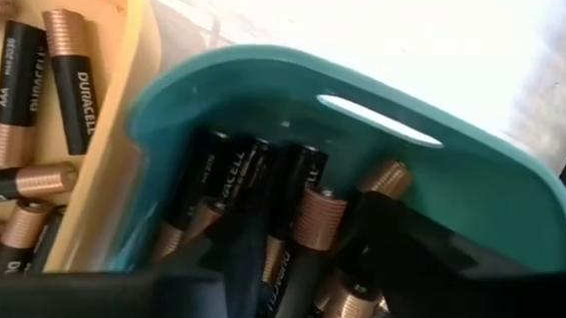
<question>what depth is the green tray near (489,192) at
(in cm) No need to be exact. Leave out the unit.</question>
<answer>8</answer>
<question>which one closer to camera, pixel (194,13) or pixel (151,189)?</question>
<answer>pixel (151,189)</answer>
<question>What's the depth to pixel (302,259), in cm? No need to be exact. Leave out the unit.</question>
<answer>10</answer>
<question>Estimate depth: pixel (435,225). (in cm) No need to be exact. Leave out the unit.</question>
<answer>8</answer>
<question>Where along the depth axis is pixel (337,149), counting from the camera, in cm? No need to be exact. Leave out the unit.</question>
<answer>11</answer>
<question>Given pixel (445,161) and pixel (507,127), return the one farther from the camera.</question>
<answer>pixel (507,127)</answer>
